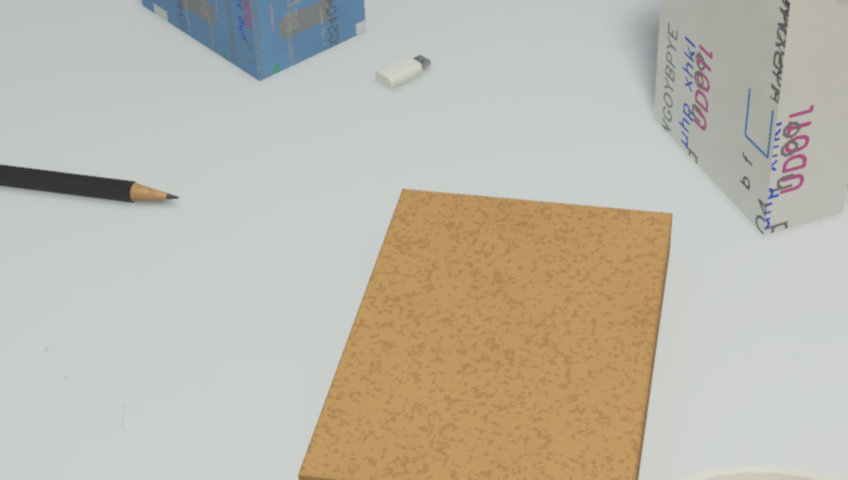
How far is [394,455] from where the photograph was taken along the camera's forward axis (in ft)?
1.655

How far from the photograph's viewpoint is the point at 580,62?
722 mm

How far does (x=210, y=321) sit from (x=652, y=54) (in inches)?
10.01

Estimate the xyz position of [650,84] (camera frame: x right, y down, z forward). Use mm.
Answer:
(100, -69, 705)

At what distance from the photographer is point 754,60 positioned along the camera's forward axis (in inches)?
23.13

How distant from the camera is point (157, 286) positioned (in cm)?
60.8

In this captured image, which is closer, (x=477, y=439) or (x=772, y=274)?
(x=477, y=439)

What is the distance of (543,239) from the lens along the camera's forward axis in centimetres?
58.8

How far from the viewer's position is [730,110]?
0.615 meters

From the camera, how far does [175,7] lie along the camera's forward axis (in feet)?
2.463

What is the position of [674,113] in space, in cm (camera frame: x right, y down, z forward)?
(10.4, -5.3, 66.3)

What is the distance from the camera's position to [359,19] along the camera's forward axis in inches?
29.28

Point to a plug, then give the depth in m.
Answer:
(401, 71), 0.709 m

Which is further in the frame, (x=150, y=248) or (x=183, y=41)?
(x=183, y=41)

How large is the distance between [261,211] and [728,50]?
7.66 inches

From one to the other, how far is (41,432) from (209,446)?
0.060 metres

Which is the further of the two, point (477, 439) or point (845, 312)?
point (845, 312)

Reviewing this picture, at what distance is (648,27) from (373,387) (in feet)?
0.943
